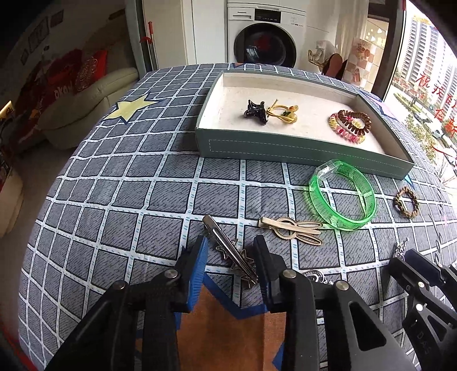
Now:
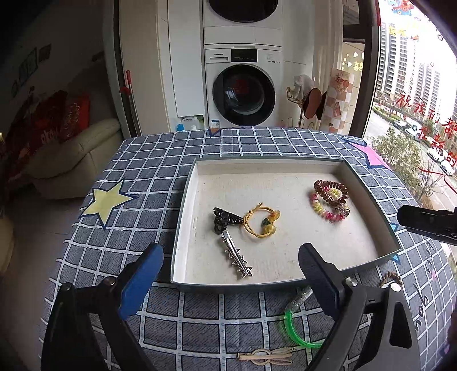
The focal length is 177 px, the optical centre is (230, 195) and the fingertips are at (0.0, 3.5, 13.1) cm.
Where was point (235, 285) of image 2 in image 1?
[259, 132]
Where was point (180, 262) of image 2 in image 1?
[205, 122]
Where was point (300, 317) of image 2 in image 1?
[325, 192]
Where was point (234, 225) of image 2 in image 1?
[257, 118]
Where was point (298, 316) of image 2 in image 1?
[323, 191]
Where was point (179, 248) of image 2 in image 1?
[205, 116]
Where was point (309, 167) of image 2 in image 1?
[326, 94]
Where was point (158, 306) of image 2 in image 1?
[173, 171]
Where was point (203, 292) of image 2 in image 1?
[224, 157]
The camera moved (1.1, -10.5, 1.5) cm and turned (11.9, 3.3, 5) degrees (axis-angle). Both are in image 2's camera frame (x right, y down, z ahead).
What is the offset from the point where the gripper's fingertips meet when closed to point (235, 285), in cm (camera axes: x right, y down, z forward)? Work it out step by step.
Match in image 1: (259, 132)
Lens distortion: too large to triangulate
Depth by eye ≈ 14.1 cm
Right of the camera ≈ 0.5 cm
Down from the camera ≈ 8.0 cm
From the fingertips = (right, down, depth) - fingertips = (0.5, 8.0, 14.1) - (0.0, 3.5, 13.1) = (0.5, 4.5, 1.0) cm
Would closing now pinch that exact spot? no
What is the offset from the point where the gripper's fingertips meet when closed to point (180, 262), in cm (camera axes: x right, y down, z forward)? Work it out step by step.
Match in image 1: (205, 122)
Lens distortion: too large to triangulate
Depth by eye ≈ 18.0 cm
Right of the camera ≈ -5.5 cm
Down from the camera ≈ 7.4 cm
From the fingertips = (right, down, depth) - fingertips = (-5.5, 7.4, 18.0) - (0.0, 3.5, 13.1) = (-5.5, 3.9, 4.9) cm
Would closing now pinch that exact spot? no
